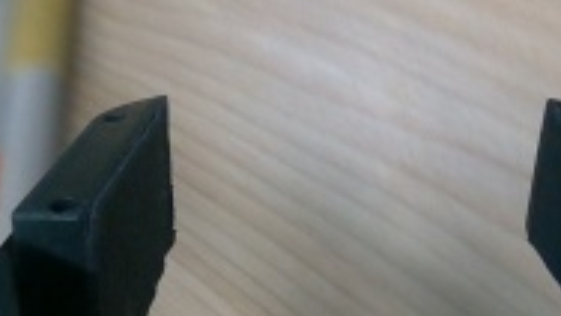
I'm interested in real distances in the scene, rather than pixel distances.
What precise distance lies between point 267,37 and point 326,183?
0.056m

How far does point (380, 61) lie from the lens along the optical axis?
0.655 feet

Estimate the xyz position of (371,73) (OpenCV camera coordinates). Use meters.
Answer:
(0.028, -0.026, 0.199)

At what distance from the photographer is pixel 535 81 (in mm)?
186

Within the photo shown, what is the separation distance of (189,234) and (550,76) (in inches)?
4.51

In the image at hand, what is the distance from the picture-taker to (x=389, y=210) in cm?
18.1

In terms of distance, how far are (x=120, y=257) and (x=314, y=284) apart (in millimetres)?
103

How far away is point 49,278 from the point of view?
0.242 ft

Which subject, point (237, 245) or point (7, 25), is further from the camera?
point (7, 25)

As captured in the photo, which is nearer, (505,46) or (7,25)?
(505,46)

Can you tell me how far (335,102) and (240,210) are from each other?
0.043m

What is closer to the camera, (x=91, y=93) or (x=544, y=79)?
(x=544, y=79)

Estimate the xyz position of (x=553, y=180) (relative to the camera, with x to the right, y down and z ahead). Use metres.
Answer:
(0.042, 0.003, 0.100)

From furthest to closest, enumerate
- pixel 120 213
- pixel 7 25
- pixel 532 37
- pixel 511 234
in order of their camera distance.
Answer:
pixel 7 25
pixel 532 37
pixel 511 234
pixel 120 213

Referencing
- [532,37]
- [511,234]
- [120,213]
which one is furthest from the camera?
[532,37]

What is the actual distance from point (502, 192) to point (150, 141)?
11.5cm

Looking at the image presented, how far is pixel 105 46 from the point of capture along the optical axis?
0.224 meters

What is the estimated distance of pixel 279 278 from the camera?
0.591 feet

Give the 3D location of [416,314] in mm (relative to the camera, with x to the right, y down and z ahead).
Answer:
(35, 40, 169)

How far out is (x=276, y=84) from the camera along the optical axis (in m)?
0.204

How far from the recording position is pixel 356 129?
0.192 meters

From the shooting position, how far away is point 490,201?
176mm

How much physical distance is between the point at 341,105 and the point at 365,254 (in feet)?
0.152
